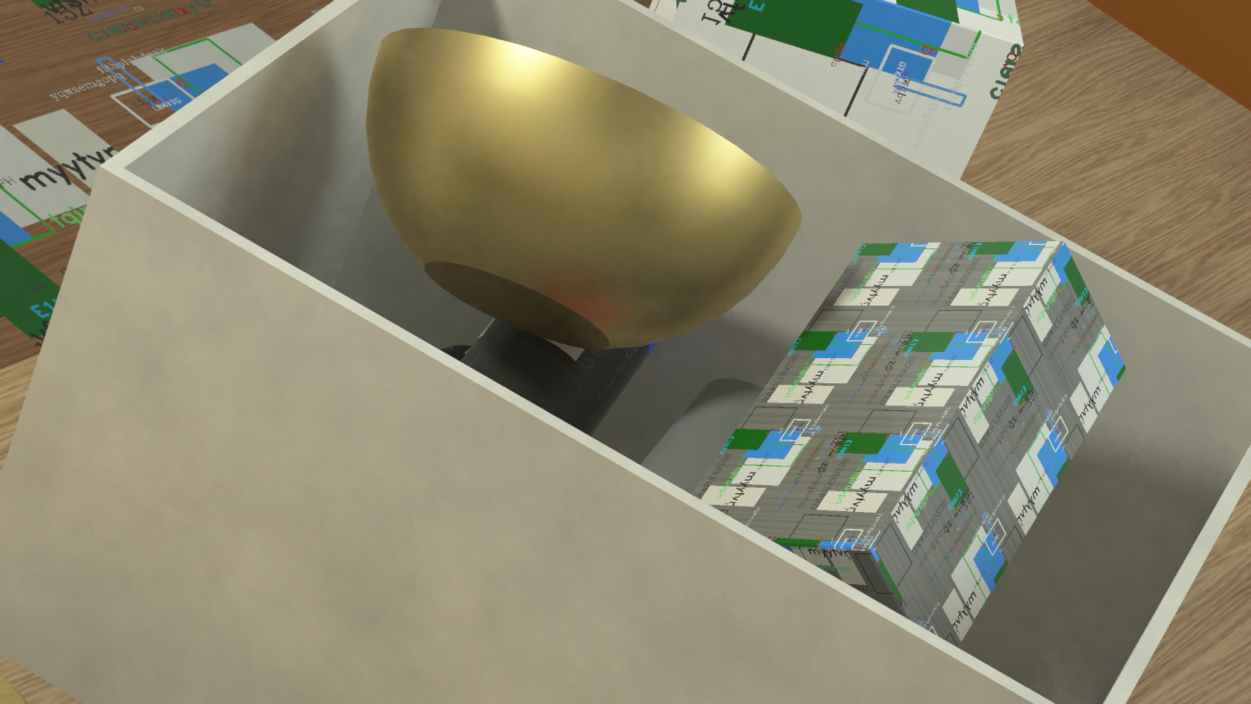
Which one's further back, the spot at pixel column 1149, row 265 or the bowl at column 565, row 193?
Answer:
The spot at pixel column 1149, row 265
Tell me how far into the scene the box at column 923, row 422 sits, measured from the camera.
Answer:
1.27 m
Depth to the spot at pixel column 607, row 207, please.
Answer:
1.29 m
